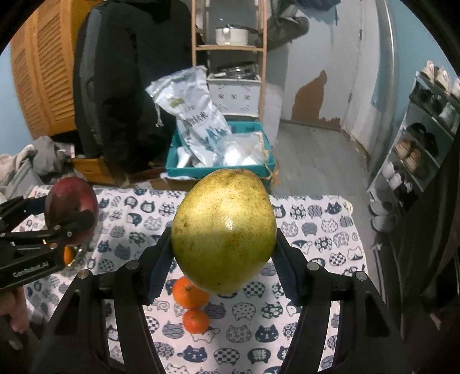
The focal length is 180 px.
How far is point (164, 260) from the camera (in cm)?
8.4
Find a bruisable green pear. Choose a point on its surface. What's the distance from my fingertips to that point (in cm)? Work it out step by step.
Where the fingertips would meet: at (223, 235), depth: about 12.9 cm
Bruisable green pear: at (224, 230), depth: about 8.1 cm
Forward = object depth - fingertip depth = 8.1 - 12.9 = -4.8 cm
Right of the fingertips: about 0.0 cm
Down from the fingertips: about -1.6 cm
Total distance = sqrt(forward^2 + right^2 + down^2) = sqrt((-4.8)^2 + 0.0^2 + (-1.6)^2) = 5.1 cm
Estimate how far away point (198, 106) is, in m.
0.590
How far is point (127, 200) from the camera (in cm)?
40.1
